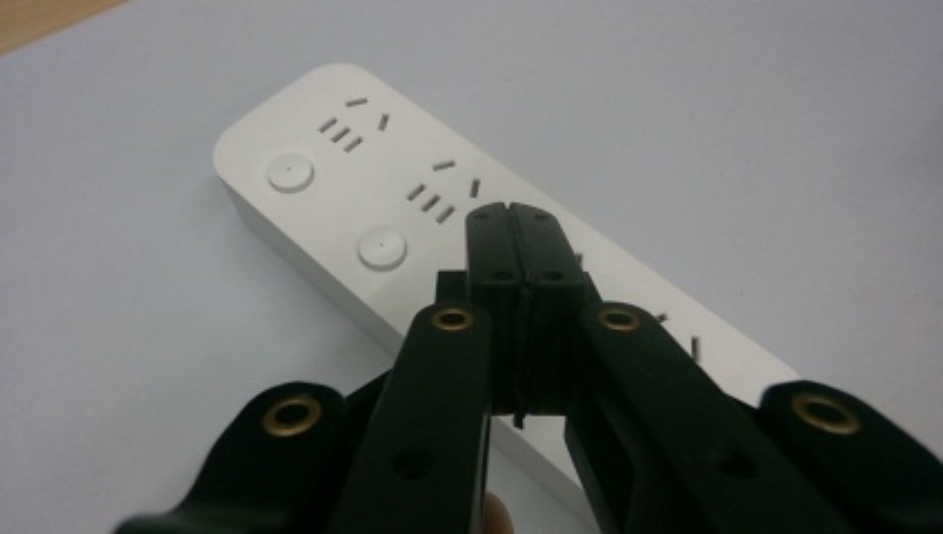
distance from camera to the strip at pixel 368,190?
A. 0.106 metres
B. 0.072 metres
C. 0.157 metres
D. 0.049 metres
C. 0.157 metres
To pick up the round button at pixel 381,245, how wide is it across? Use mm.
14 millimetres
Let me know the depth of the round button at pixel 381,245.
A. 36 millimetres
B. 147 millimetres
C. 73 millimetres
B. 147 millimetres
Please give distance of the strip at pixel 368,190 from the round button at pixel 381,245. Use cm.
2.2 centimetres
